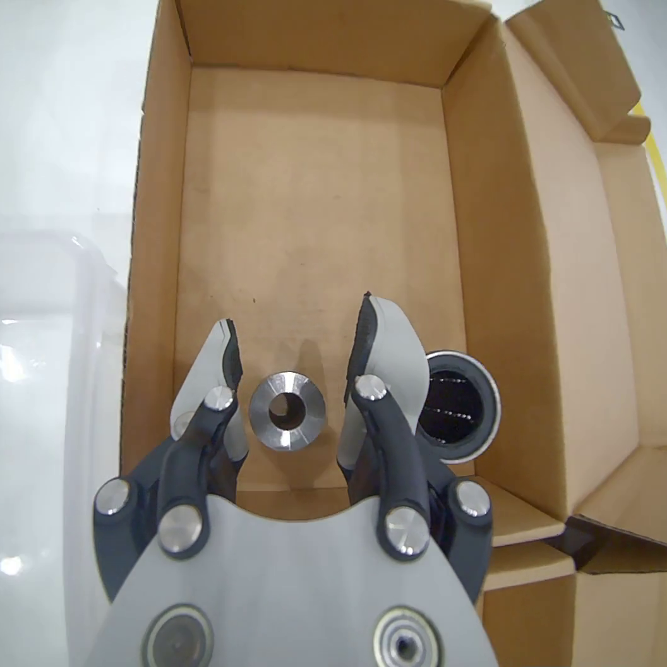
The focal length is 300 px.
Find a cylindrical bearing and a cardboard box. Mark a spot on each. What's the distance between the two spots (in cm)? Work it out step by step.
Cylindrical bearing: pixel (288, 408), depth: about 16.1 cm
Cardboard box: pixel (417, 153), depth: about 23.1 cm
Gap across the image: about 20.3 cm
Depth gap = 23.1 - 16.1 = 7.0 cm
Total distance = sqrt(gap across the image^2 + depth gap^2) = sqrt(20.3^2 + 7.0^2) = 21.5 cm
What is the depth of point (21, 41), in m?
0.211
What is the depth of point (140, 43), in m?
0.221
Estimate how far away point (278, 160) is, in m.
0.217
